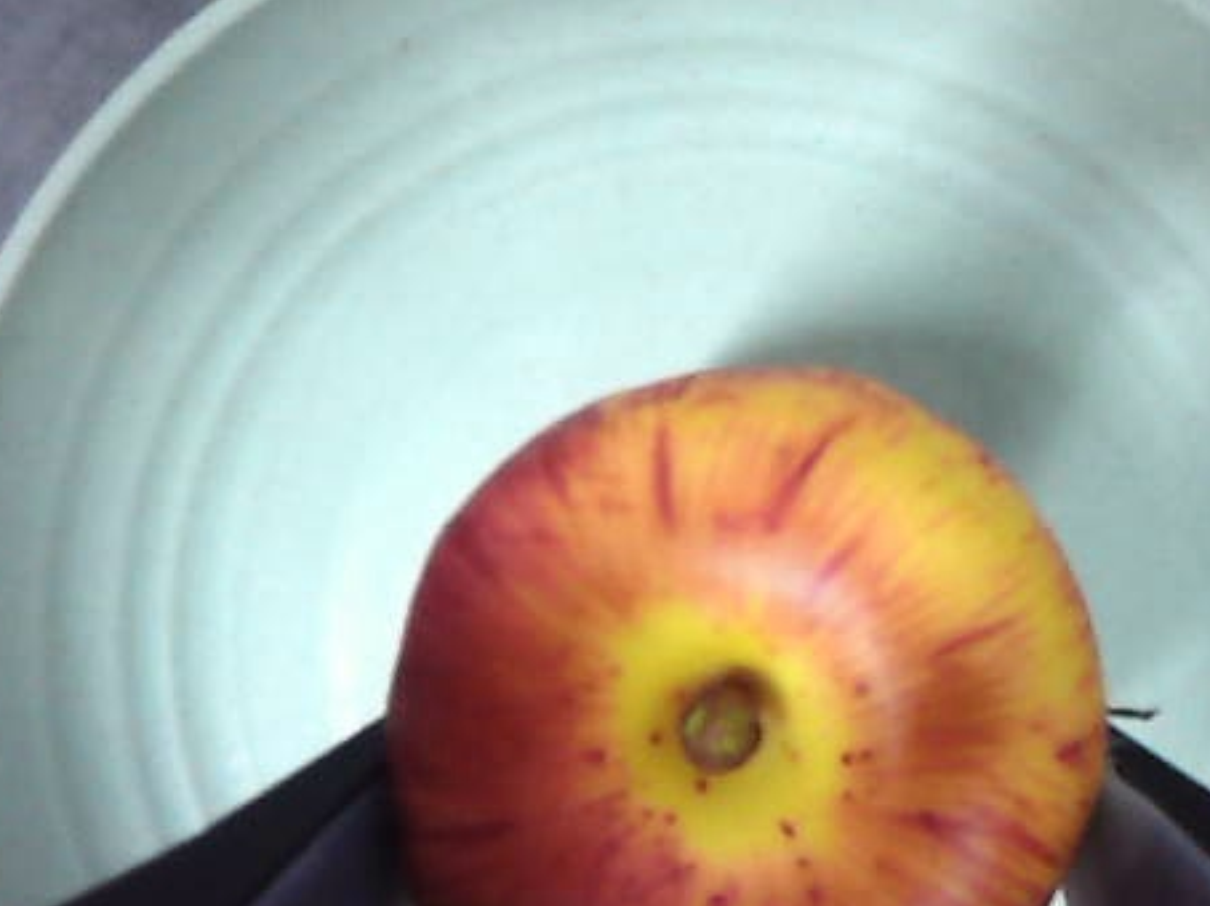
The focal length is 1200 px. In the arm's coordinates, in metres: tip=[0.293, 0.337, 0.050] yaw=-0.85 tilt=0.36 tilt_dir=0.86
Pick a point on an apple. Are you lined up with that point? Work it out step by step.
Apple: at (742, 720)
Going straight down, the gripper lands at: (747, 734)
Offset right in the picture ~ 0.002 m
Offset up in the picture ~ 0.008 m
Picture right, in the arm's axes = (cos(yaw), sin(yaw)) = (cos(-0.85), sin(-0.85)) = (0.660, -0.751)
Picture up, in the arm's axes = (-sin(yaw), cos(yaw)) = (0.751, 0.660)
Move = offset right * picture right + offset up * picture up = 0.002 * (0.660, -0.751) + 0.008 * (0.751, 0.660) = (0.007, 0.004) m
Target = tip + move = (0.293, 0.337) + (0.007, 0.004) = (0.300, 0.341) m
Length of the move = sqrt(0.007**2 + 0.004**2) = 0.008 m
Lined up (within 0.02 m)? 0.008 < 0.02, so yes
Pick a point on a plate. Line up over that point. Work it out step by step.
Plate: at (222, 267)
Going straight down, the gripper lands at: (747, 734)
Offset right in the picture ~ -0.069 m
Offset up in the picture ~ 0.054 m
Picture right, in the arm's axes = (cos(yaw), sin(yaw)) = (cos(-0.85), sin(-0.85)) = (0.660, -0.751)
Picture up, in the arm's axes = (-sin(yaw), cos(yaw)) = (0.751, 0.660)
Move = offset right * picture right + offset up * picture up = -0.069 * (0.660, -0.751) + 0.054 * (0.751, 0.660) = (-0.005, 0.087) m
Target = tip + move = (0.293, 0.337) + (-0.005, 0.087) = (0.288, 0.424) m
Length of the move = sqrt((-0.005)**2 + 0.087**2) = 0.087 m
Already lined up (within 0.02 m)? 0.087 >= 0.02, so no
